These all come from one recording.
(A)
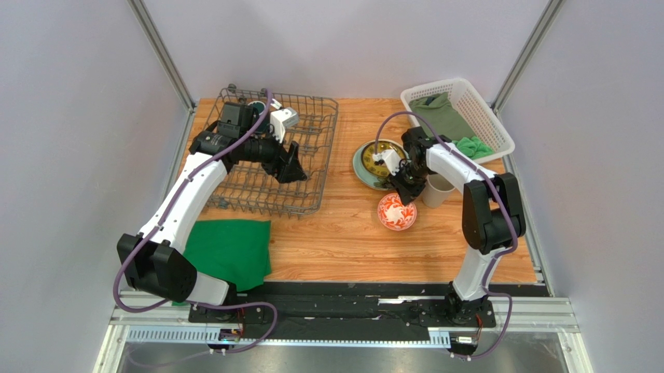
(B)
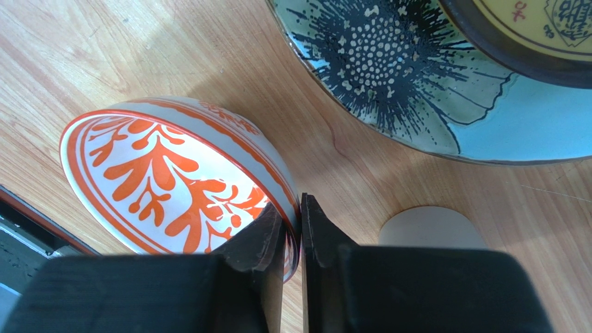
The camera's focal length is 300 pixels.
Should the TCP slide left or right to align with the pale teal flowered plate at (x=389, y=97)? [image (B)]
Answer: The pale teal flowered plate at (x=389, y=97)? right.
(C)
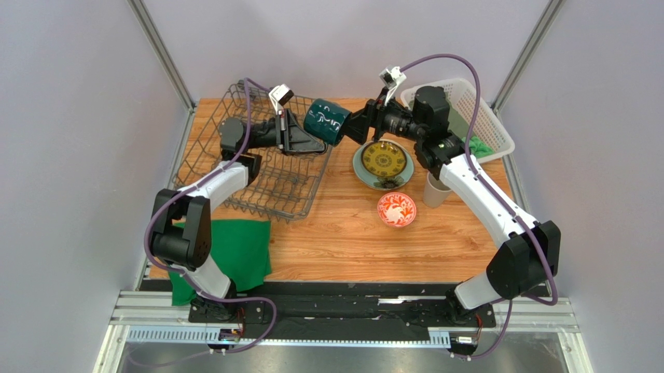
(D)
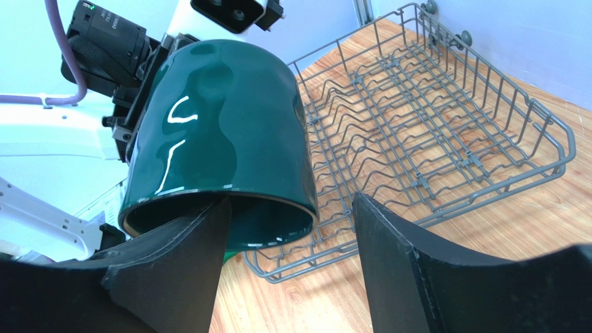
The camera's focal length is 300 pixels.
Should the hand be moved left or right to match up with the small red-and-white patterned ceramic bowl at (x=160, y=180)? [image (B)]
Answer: Left, judging by the image.
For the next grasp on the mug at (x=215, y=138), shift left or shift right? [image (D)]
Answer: Left!
